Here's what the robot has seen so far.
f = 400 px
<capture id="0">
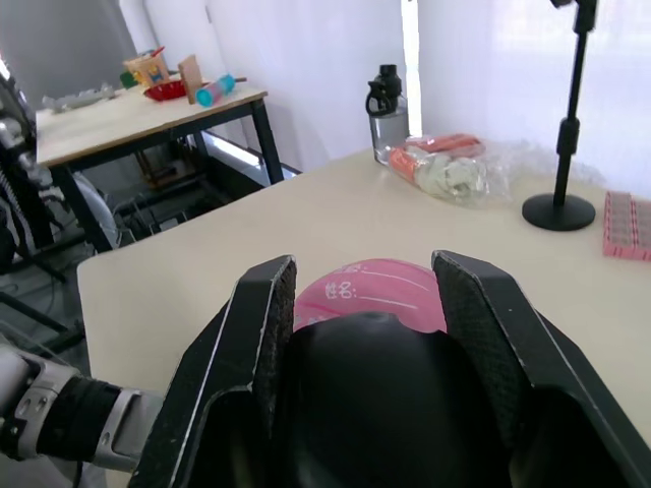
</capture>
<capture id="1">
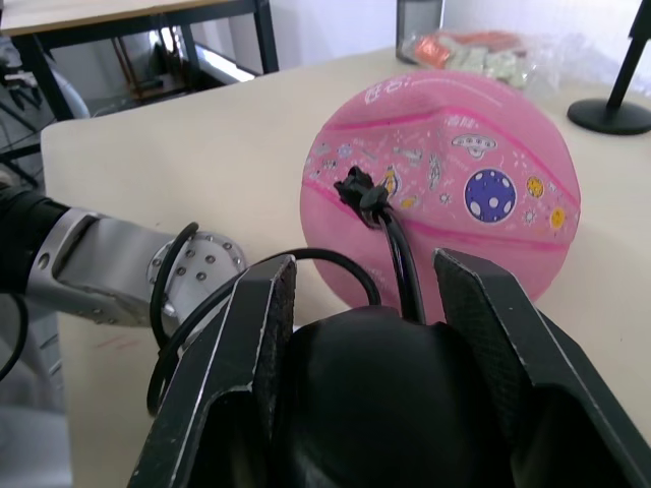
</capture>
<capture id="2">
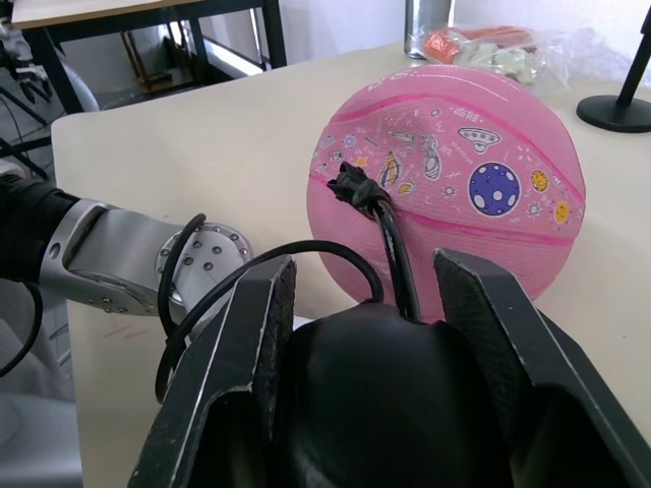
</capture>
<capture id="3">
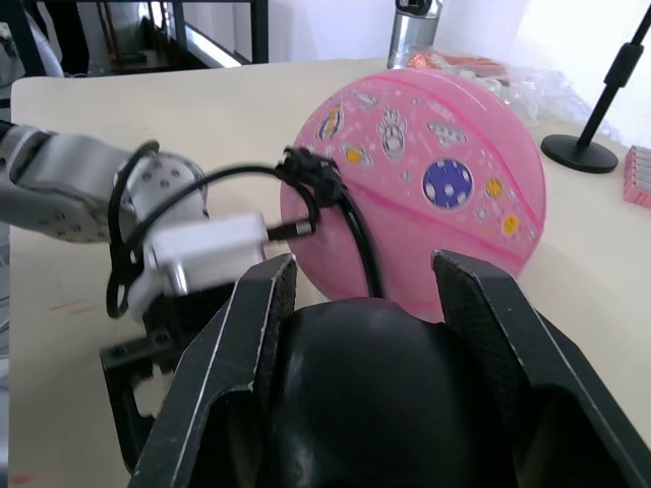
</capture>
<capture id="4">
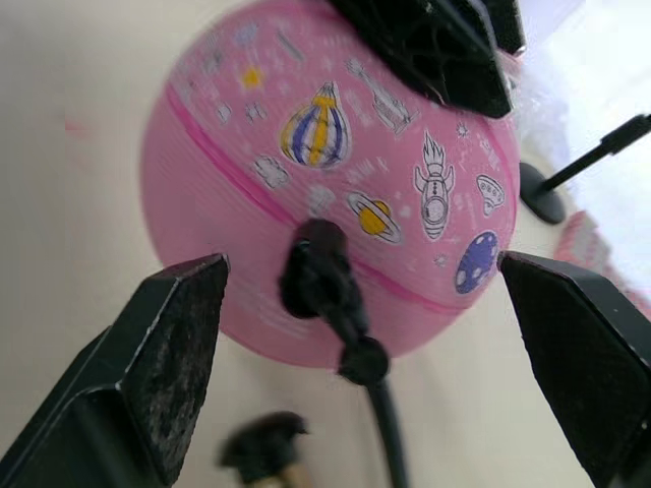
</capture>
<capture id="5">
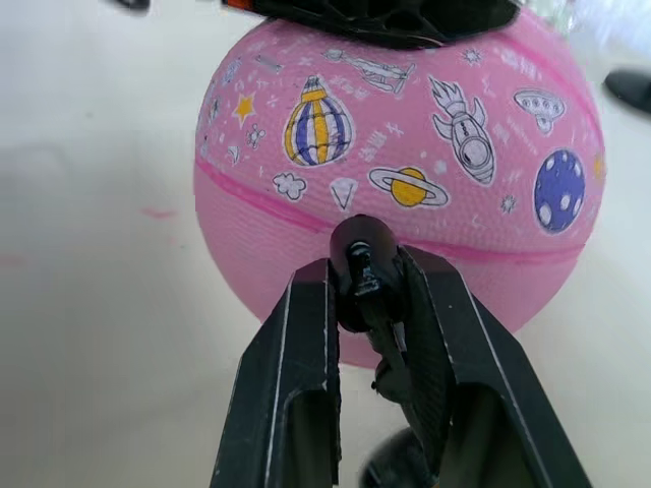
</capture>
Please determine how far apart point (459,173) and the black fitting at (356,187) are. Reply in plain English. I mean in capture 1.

Between point (459,173) and the black fitting at (356,187), the distance is 5.1cm.

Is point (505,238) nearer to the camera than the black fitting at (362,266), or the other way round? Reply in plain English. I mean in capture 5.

Of the black fitting at (362,266) and point (505,238), the shallower in depth is the black fitting at (362,266).

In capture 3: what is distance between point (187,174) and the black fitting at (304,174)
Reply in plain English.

Between point (187,174) and the black fitting at (304,174), the distance is 7.9cm.

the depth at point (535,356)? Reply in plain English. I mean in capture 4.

The distance from the camera to point (535,356) comes out to 8.6cm.

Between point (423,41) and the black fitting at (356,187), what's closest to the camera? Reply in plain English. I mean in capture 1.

Between point (423,41) and the black fitting at (356,187), the one that comes first in depth is the black fitting at (356,187).

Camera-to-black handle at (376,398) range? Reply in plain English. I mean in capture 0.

The black handle at (376,398) sits 6.6cm from the camera.

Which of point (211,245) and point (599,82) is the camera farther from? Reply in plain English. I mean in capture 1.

Looking at point (211,245) and point (599,82), the one further back is point (599,82).

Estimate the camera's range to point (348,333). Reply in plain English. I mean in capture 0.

The camera is separated from point (348,333) by 7.9cm.

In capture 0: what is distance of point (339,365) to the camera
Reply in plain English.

Relative to the camera, point (339,365) sits at a depth of 7.2cm.

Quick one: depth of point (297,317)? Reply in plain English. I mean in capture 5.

The estimated depth of point (297,317) from the camera is 7.0cm.

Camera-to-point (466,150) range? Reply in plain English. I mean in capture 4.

Looking through the camera, point (466,150) is about 14.0cm away.

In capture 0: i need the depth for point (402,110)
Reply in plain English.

Along the camera's viewing axis, point (402,110) is 82.8cm out.

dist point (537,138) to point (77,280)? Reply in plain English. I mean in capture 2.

Taking depth into account, point (537,138) and point (77,280) are 25.5cm apart.

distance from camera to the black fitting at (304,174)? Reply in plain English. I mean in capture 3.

The black fitting at (304,174) sits 20.4cm from the camera.

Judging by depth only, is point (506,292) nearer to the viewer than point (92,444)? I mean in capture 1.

yes

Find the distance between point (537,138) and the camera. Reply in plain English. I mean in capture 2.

The image puts point (537,138) at a depth of 19.6cm.

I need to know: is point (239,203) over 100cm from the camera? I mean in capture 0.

no

